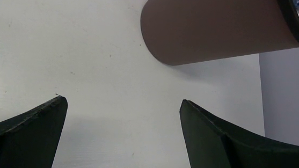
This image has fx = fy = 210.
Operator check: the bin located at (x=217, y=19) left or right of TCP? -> Right
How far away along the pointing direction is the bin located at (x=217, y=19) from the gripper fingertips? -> 15.8 cm
